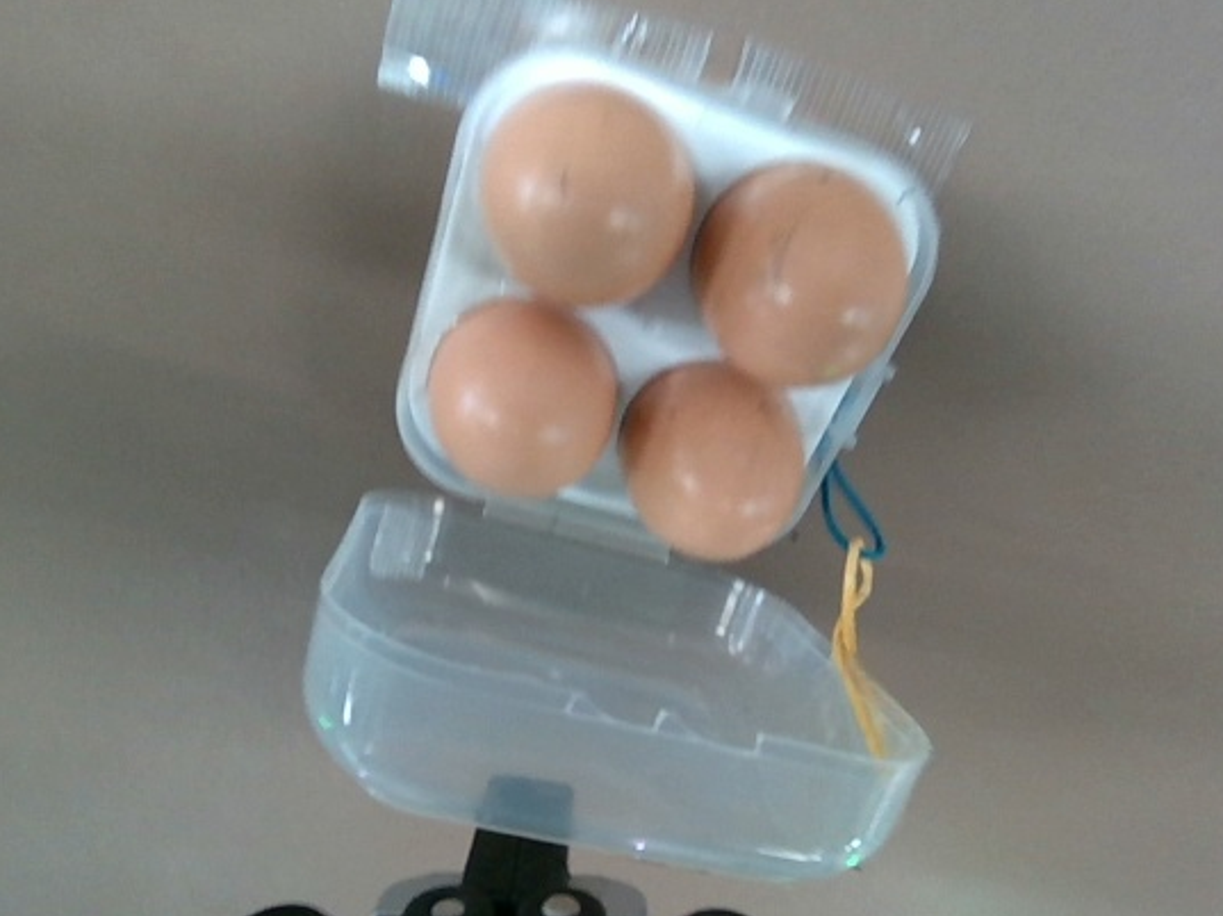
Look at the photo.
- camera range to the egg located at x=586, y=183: 0.16 m
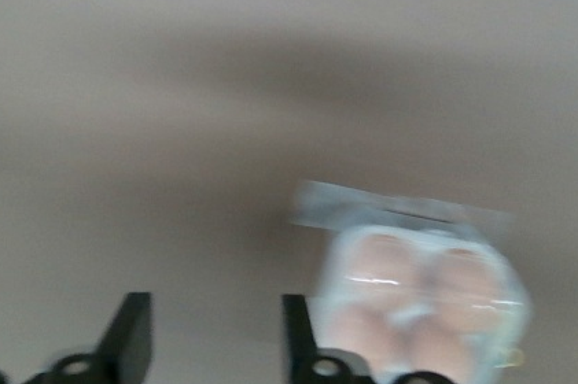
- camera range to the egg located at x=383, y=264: 0.30 m
